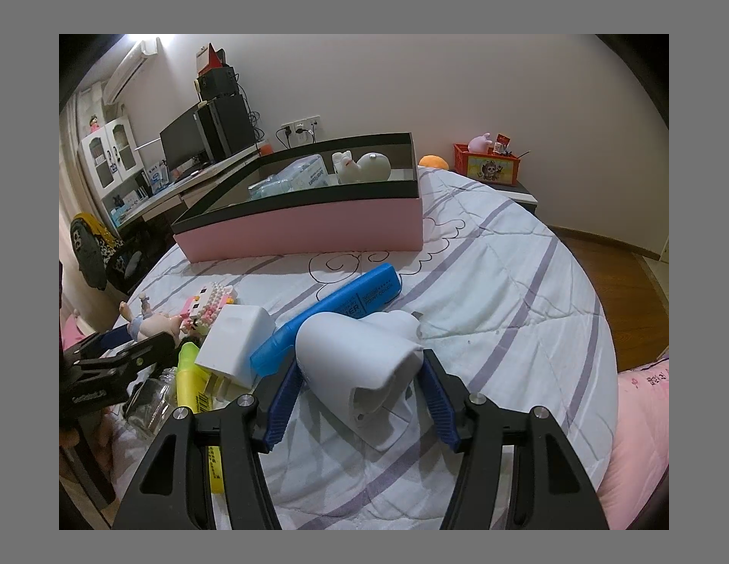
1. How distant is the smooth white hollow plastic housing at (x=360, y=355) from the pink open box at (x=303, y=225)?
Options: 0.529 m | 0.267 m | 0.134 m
0.134 m
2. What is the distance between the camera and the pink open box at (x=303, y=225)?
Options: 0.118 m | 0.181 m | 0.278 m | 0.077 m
0.181 m
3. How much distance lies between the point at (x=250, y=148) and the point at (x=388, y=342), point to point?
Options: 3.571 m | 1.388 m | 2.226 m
1.388 m
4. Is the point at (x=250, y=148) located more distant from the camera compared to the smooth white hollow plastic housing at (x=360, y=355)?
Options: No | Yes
Yes
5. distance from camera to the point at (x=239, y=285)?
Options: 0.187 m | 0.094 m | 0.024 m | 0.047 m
0.187 m
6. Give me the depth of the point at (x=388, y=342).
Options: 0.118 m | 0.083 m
0.083 m
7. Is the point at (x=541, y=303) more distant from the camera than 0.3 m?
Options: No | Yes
No
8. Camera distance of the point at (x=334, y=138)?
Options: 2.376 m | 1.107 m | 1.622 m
1.107 m
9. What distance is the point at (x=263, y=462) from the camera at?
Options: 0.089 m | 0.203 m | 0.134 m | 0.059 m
0.089 m
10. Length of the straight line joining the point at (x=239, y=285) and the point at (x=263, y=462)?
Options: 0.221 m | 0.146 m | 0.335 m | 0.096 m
0.146 m
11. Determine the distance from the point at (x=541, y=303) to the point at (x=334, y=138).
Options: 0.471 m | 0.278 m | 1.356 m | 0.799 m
1.356 m
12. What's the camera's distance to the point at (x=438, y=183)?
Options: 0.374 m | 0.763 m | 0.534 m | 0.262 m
0.262 m
